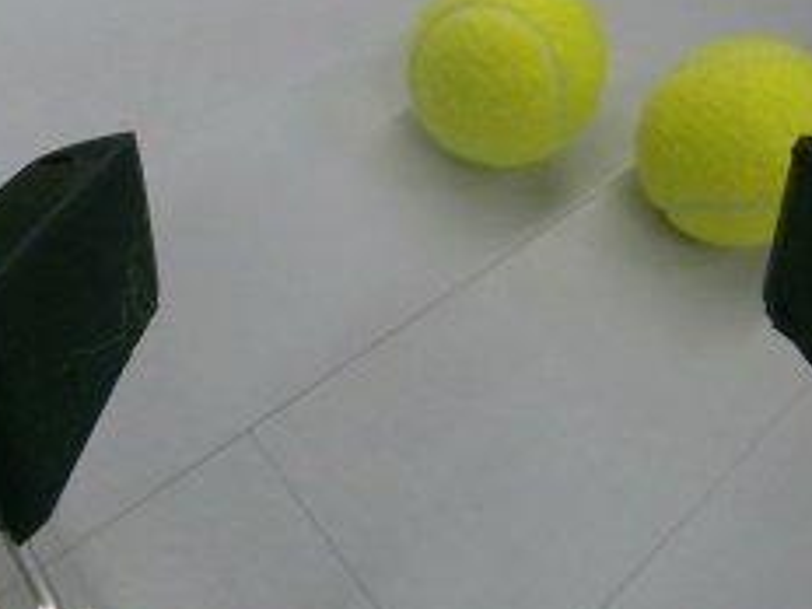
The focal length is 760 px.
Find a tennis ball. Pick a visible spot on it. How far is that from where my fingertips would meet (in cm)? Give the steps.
Where the fingertips would meet: pixel (446, 209), depth ≈ 10.8 cm
Tennis ball: pixel (509, 33), depth ≈ 22.5 cm
Forward = object depth - fingertip depth = 22.5 - 10.8 = 11.7 cm
Right of the fingertips ≈ 2.4 cm
Down from the fingertips ≈ -5.7 cm
Straight-line distance = √(forward² + right² + down²) = √(11.7² + 2.4² + (-5.7)²) = 13.2 cm
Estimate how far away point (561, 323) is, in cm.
23.7
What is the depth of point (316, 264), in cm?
23.8
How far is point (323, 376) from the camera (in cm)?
21.6
